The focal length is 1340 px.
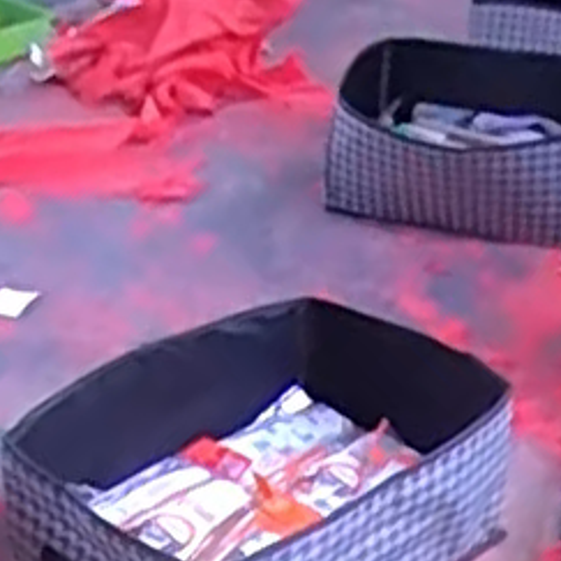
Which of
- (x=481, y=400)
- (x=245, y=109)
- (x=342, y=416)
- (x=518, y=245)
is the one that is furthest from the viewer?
(x=245, y=109)

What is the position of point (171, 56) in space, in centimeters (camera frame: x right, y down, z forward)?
(-20.7, -42.7, 259.0)

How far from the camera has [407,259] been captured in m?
2.015

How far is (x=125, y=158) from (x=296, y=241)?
1.699 ft

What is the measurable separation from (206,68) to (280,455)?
4.242 feet

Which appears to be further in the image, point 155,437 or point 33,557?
point 155,437

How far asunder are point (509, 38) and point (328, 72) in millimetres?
364

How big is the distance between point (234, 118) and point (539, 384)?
1057 millimetres

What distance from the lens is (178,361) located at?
1.370 m

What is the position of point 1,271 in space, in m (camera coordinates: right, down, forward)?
(-0.427, -0.013, 2.062)

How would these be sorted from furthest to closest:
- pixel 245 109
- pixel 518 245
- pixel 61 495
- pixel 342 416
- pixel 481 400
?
1. pixel 245 109
2. pixel 518 245
3. pixel 342 416
4. pixel 481 400
5. pixel 61 495

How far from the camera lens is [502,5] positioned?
2.705m

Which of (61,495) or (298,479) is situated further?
(298,479)

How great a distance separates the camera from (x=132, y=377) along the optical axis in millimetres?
1336

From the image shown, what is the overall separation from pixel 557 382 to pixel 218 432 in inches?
18.72

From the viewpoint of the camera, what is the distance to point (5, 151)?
2.423 m

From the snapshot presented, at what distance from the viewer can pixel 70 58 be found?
271.7cm

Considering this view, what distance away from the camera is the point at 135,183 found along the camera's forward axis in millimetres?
2313

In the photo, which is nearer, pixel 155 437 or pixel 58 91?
pixel 155 437

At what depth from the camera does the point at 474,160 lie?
2.058m

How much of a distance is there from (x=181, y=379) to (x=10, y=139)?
1.231 metres

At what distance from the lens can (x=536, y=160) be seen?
2.044 m

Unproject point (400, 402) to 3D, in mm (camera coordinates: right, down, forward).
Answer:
(125, 127, 1385)
